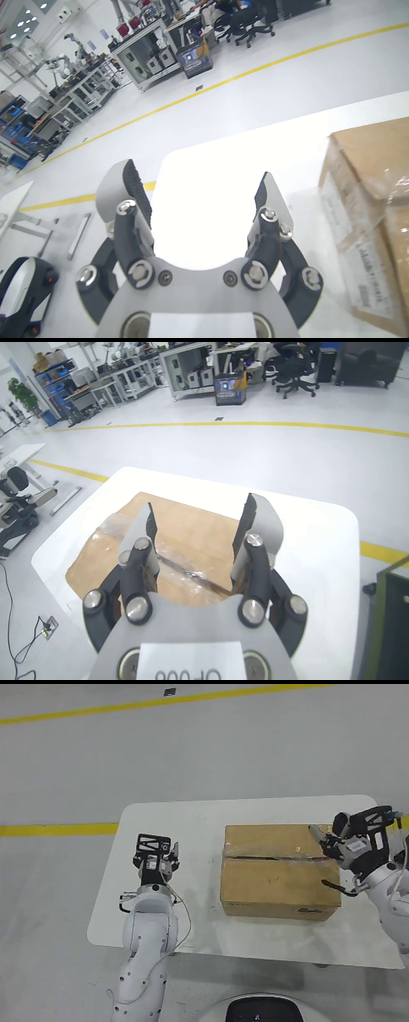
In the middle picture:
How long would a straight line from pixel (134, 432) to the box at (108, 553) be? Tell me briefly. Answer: Straight-line distance, pixel (134, 432) to the box at (108, 553): 292 centimeters.
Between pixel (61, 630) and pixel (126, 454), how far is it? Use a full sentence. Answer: A string stretched from pixel (126, 454) to pixel (61, 630) would measure 203 centimeters.
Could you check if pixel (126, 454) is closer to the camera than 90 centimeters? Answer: no
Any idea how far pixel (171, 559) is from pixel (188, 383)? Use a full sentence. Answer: Going straight from pixel (171, 559) to pixel (188, 383) covers 377 centimeters.
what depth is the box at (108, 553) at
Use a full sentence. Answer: The range from the camera to the box at (108, 553) is 28 centimeters.
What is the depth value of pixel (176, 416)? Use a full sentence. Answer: The distance between the lens and pixel (176, 416) is 270 centimeters.
